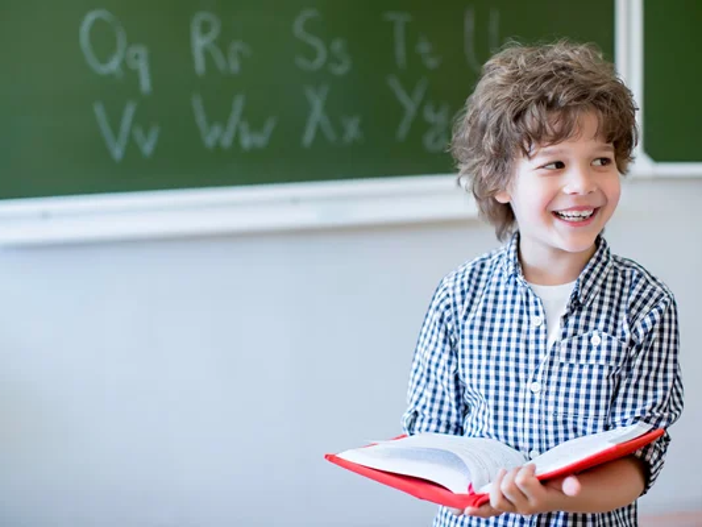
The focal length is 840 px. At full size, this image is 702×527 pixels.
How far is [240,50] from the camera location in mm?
2161

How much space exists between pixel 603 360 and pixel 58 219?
57.4 inches

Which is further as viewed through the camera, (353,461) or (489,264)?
(489,264)

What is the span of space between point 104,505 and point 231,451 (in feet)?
1.18

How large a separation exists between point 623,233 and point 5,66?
170cm

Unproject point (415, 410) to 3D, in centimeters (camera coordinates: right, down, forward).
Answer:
(11, 24, 139)

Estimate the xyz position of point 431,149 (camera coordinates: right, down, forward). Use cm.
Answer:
(22, -31, 229)

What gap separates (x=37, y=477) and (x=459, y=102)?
1503 millimetres

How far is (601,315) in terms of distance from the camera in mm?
1275

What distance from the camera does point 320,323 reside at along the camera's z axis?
2.31m

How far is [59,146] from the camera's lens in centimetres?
212

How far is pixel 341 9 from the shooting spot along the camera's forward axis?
2186 millimetres

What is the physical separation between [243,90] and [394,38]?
42cm

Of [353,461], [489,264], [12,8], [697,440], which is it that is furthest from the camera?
[697,440]

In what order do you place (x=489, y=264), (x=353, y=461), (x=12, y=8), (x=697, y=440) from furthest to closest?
(x=697, y=440) > (x=12, y=8) > (x=489, y=264) > (x=353, y=461)

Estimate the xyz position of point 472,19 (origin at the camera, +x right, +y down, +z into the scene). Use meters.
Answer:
(0.32, -0.65, 2.26)

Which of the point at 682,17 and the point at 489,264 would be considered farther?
the point at 682,17

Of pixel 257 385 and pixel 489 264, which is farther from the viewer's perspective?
pixel 257 385

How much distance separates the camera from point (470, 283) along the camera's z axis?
1.38 meters

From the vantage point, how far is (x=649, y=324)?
125cm

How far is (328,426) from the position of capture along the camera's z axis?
7.69 ft

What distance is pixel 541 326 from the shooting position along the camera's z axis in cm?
129

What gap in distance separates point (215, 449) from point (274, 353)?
31 cm
